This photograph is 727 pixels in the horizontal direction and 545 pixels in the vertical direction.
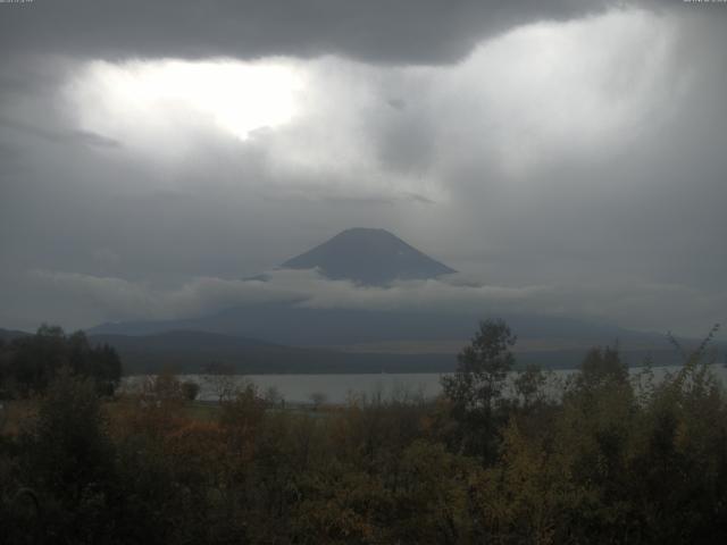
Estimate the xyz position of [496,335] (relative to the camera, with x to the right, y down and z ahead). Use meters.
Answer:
(5.79, 2.74, 34.91)

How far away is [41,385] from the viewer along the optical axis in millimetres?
56844

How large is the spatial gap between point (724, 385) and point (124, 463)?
13.9 m

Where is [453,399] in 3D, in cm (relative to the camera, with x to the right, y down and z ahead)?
(380, 533, 3384)

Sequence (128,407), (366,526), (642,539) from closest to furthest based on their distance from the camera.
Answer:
(642,539)
(366,526)
(128,407)

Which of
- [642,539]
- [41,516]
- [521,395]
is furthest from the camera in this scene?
[521,395]

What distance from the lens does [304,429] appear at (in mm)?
22047

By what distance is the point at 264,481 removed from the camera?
1812cm

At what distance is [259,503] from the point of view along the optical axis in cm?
1616

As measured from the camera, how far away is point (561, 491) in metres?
13.2

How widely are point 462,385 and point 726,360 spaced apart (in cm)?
1650

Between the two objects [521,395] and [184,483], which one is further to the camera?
[521,395]

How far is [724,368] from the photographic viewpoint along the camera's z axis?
2084 cm

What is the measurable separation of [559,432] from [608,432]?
166cm

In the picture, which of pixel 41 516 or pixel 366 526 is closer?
pixel 41 516

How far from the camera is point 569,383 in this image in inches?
805

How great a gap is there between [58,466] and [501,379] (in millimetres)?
25651

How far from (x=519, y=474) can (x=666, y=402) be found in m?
2.67

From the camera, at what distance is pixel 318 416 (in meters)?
30.2

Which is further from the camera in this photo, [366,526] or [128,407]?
[128,407]

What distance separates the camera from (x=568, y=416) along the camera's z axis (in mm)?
14336

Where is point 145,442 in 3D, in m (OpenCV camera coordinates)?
(-3.51, 2.74, 12.98)

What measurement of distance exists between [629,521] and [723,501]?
5.04 feet
